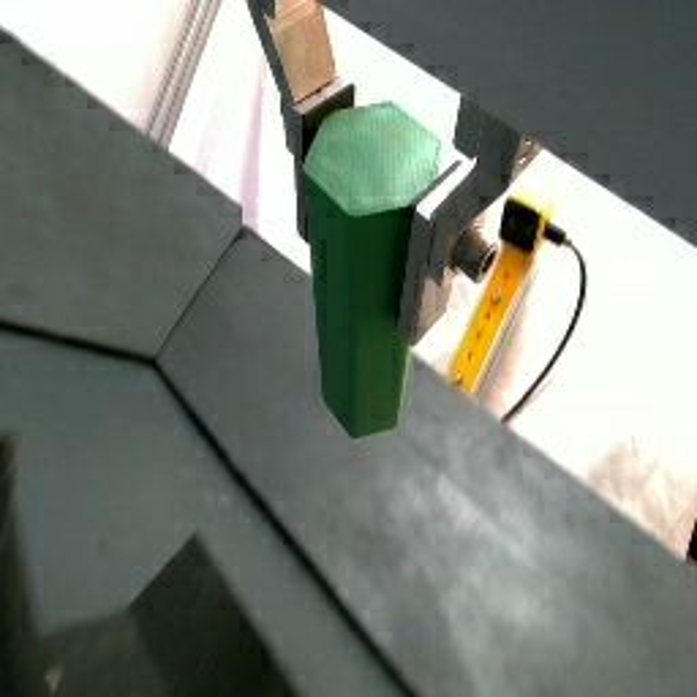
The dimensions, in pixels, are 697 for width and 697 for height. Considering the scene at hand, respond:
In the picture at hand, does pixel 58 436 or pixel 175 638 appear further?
pixel 58 436

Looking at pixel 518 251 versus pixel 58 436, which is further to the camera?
pixel 518 251

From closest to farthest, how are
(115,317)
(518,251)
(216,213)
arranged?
(115,317) < (518,251) < (216,213)

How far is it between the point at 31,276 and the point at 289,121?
34.5 cm

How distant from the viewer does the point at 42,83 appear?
398 millimetres

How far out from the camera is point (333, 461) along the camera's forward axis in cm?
37.6

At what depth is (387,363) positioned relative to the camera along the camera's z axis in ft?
0.508

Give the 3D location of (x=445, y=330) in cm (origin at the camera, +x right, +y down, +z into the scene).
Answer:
(13.4, -2.0, 54.5)

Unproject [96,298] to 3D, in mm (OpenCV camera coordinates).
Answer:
(-237, -39, 412)

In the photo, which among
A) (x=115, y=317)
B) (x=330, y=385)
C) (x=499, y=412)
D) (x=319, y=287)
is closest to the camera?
(x=319, y=287)

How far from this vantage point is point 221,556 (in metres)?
0.286

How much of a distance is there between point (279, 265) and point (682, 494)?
1.464 feet

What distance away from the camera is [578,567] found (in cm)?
31.8

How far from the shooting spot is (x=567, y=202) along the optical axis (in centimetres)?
50.5

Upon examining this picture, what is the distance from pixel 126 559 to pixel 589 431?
0.386 m

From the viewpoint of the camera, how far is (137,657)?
7.34 inches

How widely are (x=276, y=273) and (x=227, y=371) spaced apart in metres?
0.137

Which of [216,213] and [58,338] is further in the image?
[216,213]

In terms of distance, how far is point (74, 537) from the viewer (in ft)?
0.746

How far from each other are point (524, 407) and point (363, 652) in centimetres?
29.1

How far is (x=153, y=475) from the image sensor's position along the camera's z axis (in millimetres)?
314

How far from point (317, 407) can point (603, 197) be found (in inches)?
14.70

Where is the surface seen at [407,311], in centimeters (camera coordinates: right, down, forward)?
(2.0, -0.9, 12.8)
